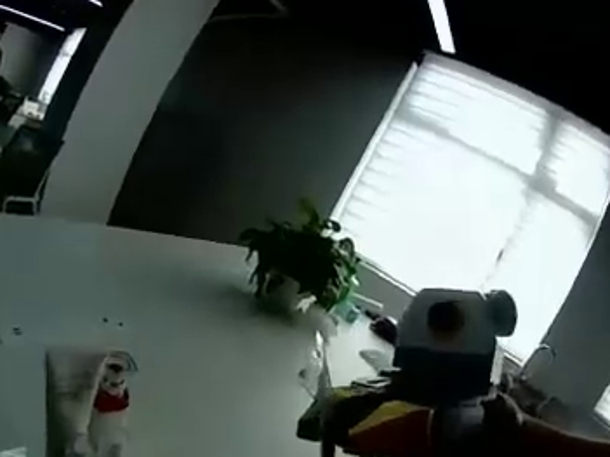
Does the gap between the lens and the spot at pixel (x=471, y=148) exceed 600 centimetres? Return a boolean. False
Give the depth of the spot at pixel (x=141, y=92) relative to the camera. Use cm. From the lens, the spot at pixel (x=141, y=92) is about 265.2 centimetres away.
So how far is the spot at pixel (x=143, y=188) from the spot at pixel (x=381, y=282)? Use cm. Measured point to point, the spot at pixel (x=143, y=188) and the spot at pixel (x=381, y=282) are 269.3 centimetres apart.
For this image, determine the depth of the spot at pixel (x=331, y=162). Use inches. From where the picture was taken, the spot at pixel (x=331, y=162) is about 109.9 inches away.
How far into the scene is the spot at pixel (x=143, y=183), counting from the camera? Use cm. From the lens, the spot at pixel (x=143, y=183) is about 370.4 centimetres away.
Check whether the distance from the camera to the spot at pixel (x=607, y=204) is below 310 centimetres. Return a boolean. True
